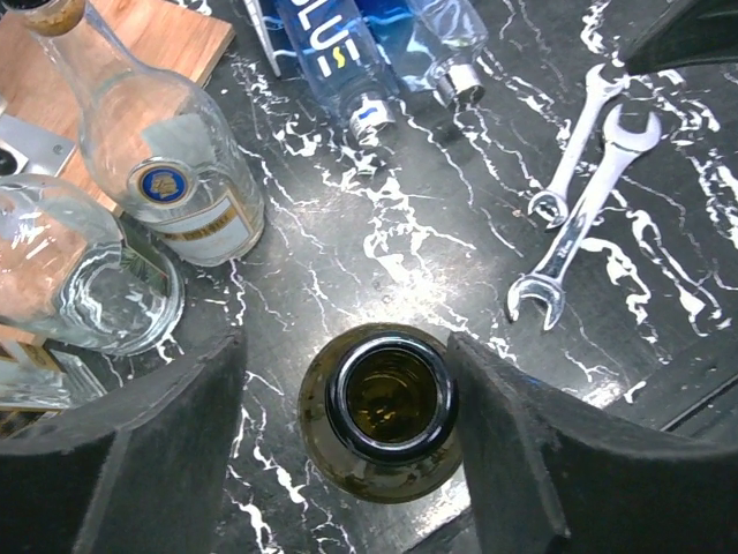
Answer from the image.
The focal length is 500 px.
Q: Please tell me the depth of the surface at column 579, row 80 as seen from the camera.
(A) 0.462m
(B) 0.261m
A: A
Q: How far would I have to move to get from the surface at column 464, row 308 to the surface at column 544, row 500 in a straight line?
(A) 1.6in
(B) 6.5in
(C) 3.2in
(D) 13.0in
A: D
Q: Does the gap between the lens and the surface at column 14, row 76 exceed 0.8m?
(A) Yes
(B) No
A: B
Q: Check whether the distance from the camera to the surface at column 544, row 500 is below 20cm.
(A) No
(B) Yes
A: B
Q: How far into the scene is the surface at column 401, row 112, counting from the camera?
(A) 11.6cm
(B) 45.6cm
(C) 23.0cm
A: B
